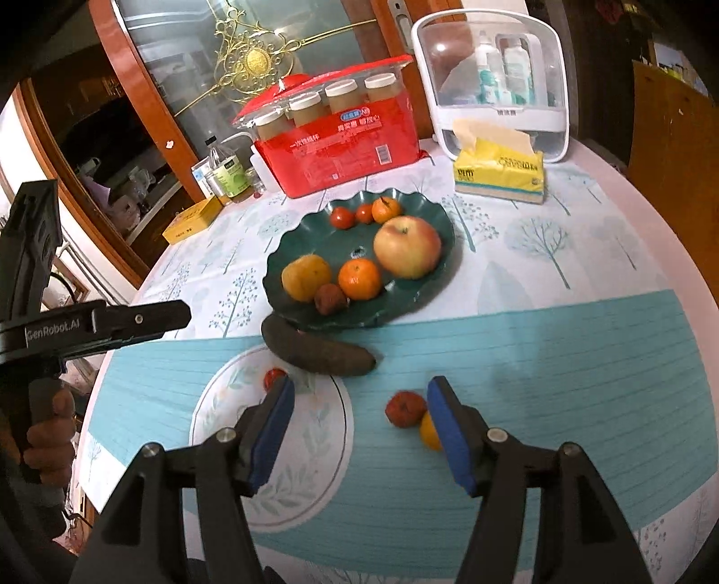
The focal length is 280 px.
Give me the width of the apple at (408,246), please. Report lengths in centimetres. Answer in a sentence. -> Width-wise, the apple at (408,246) comes in at 6.6 cm.
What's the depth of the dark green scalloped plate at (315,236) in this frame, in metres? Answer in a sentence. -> The dark green scalloped plate at (315,236) sits 0.393 m from the camera.
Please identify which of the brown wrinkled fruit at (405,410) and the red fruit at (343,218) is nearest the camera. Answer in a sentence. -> Of the brown wrinkled fruit at (405,410) and the red fruit at (343,218), the lower depth value goes to the brown wrinkled fruit.
